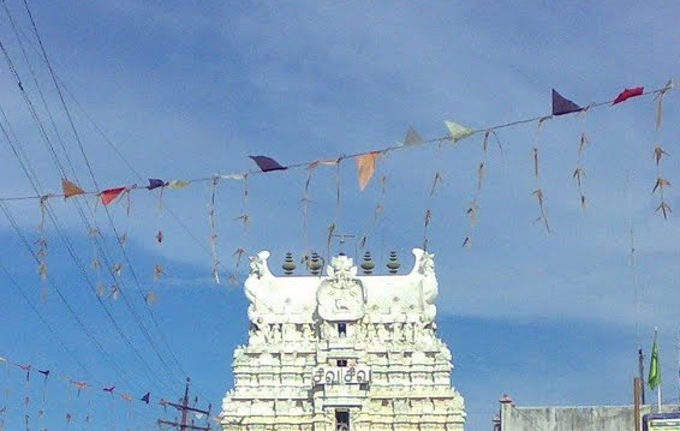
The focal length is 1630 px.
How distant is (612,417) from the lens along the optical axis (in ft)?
195

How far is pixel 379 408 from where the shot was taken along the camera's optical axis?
3011 inches

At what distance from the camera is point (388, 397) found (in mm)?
76731

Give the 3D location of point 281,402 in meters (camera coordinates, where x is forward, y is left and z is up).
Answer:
(77.81, 2.79, -8.96)

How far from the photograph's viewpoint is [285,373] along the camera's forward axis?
3093 inches

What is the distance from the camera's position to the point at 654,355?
137ft

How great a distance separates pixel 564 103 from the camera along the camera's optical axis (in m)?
16.4

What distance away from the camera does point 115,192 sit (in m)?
18.1

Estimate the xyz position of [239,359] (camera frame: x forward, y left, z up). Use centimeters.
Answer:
(7874, 486, -698)

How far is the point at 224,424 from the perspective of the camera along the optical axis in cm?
7697

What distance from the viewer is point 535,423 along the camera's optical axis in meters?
60.4

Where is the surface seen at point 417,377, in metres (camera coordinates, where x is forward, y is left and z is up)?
(77.18, -3.67, -7.69)
